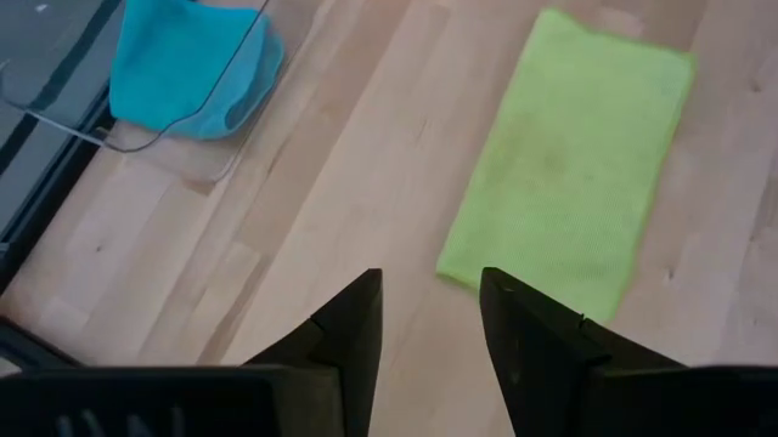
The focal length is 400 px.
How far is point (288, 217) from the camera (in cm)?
38.0
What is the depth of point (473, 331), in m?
0.34
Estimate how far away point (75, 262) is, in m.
0.39
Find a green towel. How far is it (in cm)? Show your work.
Pixel: (554, 208)
Edges: (488, 140), (651, 195)
Size in pixels = sqrt((651 - 488)^2 + (195 - 140)^2) = 172 px
Real size: about 15.4 cm
Depth = focal length * real size / size in pixels = 400 * 15.4 / 172 = 35.8 cm
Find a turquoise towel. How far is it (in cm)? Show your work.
Pixel: (182, 35)
Edges: (115, 58), (273, 81)
Size in pixels = sqrt((273 - 115)^2 + (81 - 58)^2) = 160 px
Real size: about 16.0 cm
Depth = focal length * real size / size in pixels = 400 * 16.0 / 160 = 40.0 cm
